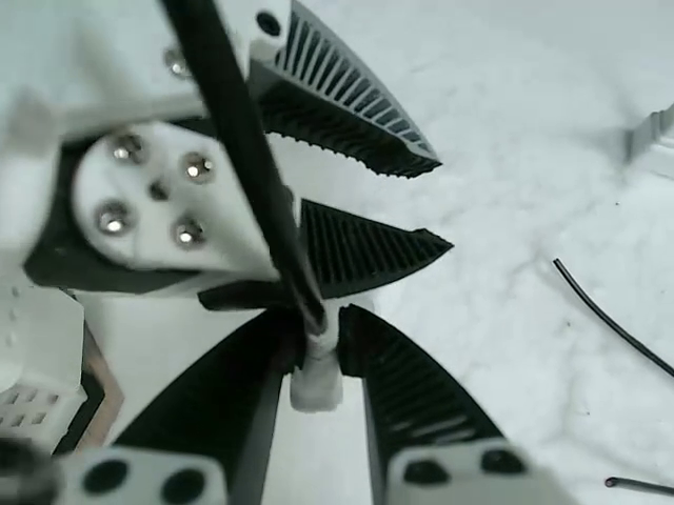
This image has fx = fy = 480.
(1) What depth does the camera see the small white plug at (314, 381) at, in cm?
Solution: It's about 12.8 centimeters away.
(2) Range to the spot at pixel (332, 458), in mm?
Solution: Around 210 millimeters.
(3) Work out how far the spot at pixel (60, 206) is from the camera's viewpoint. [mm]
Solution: It's roughly 78 millimeters from the lens.
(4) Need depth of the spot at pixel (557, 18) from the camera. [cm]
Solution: Close to 33.6 centimeters.
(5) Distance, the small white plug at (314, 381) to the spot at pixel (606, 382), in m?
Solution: 0.168 meters or so.
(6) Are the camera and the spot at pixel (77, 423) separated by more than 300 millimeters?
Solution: no
